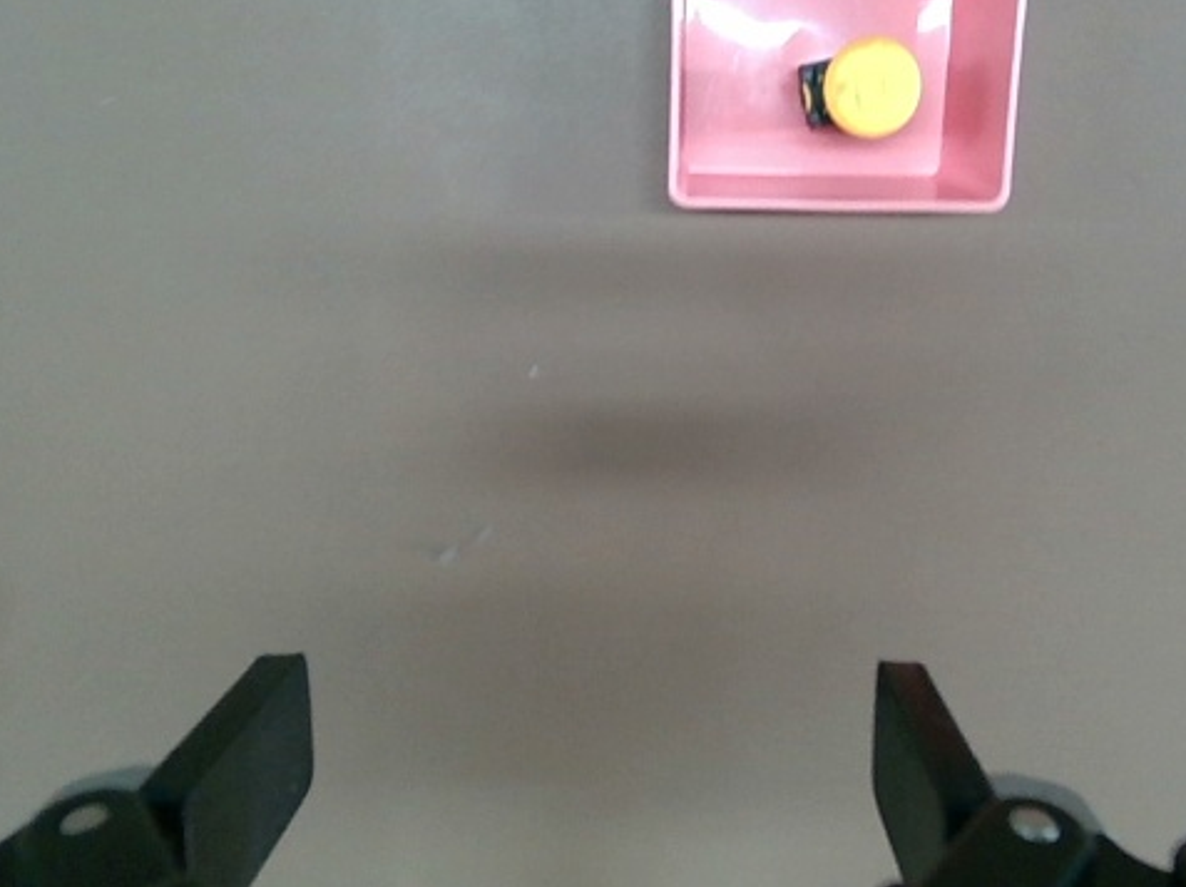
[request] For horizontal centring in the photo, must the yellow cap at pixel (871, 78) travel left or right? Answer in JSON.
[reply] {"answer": "left"}
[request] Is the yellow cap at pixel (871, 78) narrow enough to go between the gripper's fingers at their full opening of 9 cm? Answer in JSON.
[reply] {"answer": true}
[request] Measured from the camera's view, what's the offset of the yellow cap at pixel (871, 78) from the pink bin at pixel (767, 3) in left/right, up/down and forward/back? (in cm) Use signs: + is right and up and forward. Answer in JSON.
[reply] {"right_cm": 3.4, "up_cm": -5.3, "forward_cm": -6.6}
